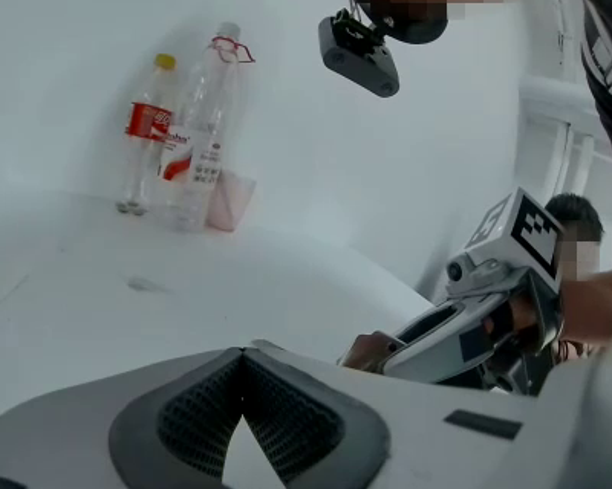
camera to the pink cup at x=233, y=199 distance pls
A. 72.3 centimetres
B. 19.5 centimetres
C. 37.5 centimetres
C.
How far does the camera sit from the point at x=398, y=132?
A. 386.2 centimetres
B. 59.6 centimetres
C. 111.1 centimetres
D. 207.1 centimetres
B.
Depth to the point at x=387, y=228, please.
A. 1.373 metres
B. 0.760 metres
B.
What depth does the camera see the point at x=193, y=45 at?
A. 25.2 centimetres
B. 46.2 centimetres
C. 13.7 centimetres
A.
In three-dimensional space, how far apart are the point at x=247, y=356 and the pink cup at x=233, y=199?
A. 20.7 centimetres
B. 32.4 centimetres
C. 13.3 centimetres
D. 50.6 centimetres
B.
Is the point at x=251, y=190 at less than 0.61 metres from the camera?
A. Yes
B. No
A.
